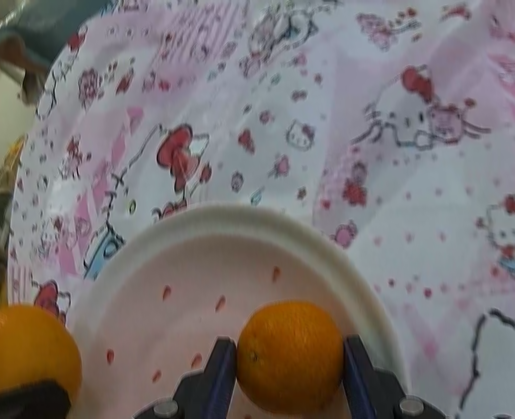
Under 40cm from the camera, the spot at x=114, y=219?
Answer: Yep
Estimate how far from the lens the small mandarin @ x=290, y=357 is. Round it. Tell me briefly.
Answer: Approximately 10cm.
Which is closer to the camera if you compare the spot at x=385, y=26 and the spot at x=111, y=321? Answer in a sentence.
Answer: That's the spot at x=111, y=321.
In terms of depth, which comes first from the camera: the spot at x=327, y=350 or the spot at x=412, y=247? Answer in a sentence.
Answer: Pretty sure it's the spot at x=327, y=350.
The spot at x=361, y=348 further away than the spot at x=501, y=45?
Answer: Nope
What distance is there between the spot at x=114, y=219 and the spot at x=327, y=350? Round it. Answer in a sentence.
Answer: I'd say 19cm.
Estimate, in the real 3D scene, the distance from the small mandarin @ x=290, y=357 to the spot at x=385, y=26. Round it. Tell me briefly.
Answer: Roughly 24cm.
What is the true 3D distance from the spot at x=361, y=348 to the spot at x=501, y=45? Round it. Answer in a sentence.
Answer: They're about 22cm apart.
